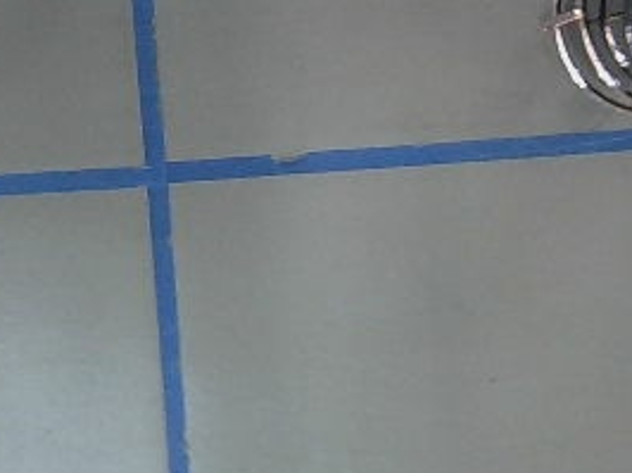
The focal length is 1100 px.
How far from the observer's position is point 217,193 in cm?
51.3

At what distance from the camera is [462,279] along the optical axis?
509mm

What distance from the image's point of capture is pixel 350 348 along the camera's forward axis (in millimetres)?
517

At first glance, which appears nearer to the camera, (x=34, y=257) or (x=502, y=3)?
(x=502, y=3)

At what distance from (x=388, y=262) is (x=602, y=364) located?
0.366ft

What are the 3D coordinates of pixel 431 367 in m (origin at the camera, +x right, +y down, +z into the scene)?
(0.054, 0.062, 0.515)

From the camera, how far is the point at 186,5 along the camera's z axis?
503 mm

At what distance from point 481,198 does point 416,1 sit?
0.095m

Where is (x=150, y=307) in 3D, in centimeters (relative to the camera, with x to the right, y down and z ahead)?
(-7.7, 3.3, 52.2)

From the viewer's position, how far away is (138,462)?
1.746 feet

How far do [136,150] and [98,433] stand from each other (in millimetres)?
136

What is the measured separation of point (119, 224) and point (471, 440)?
7.62 inches

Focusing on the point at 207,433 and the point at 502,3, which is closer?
the point at 502,3

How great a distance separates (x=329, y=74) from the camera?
50.2 cm

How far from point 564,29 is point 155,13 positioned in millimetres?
185

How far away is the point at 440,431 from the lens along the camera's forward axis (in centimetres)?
51.9

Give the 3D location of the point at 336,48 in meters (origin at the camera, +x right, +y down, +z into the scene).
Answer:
(0.009, -0.086, 0.500)

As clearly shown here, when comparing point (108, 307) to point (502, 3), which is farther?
point (108, 307)

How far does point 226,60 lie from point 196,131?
0.117ft

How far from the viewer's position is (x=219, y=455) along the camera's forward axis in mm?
529

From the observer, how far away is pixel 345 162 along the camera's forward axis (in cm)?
50.6
